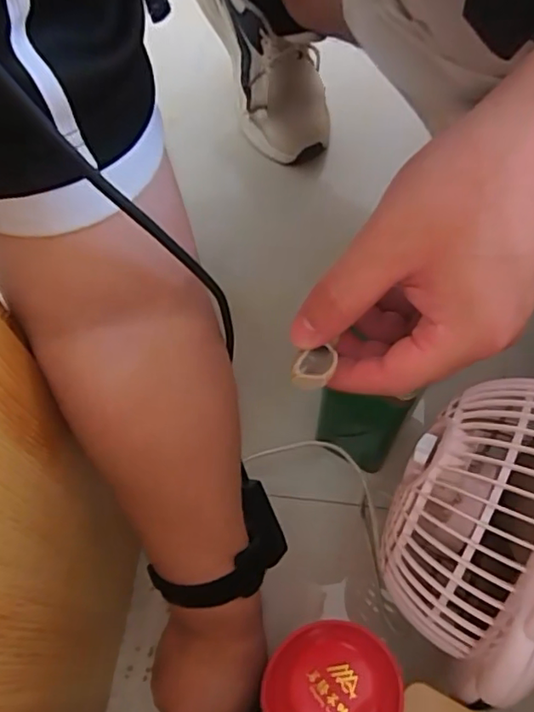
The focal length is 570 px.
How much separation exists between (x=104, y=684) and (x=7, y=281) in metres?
0.36

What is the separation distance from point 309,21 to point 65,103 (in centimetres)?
53.0

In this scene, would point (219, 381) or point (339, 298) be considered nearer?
point (339, 298)

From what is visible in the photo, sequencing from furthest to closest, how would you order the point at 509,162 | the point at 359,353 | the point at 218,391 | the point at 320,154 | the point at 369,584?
the point at 320,154 → the point at 369,584 → the point at 218,391 → the point at 359,353 → the point at 509,162

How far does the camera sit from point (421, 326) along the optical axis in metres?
0.23

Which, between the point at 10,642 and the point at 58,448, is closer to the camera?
the point at 10,642

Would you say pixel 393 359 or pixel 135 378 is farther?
pixel 135 378

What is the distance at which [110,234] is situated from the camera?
0.26 metres

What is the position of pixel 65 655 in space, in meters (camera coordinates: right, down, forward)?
(-0.137, 0.207, 0.373)

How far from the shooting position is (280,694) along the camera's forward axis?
0.30 meters

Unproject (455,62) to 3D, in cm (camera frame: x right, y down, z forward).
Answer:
(15.0, -22.4, 47.2)

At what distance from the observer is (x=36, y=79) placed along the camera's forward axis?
0.21 meters

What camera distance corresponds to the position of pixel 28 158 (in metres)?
0.23

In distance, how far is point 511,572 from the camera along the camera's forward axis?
30.1cm

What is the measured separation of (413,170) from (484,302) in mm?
57

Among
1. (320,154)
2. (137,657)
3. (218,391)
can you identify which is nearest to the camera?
(218,391)

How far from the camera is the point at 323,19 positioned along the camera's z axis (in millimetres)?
662

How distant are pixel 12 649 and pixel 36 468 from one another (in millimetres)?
99

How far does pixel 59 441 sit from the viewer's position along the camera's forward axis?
344 millimetres

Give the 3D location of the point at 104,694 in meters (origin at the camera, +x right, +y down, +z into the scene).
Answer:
(-0.139, 0.293, 0.461)

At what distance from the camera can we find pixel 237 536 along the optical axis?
0.38m

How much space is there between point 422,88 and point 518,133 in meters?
0.37

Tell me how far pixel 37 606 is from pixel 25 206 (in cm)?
22.5
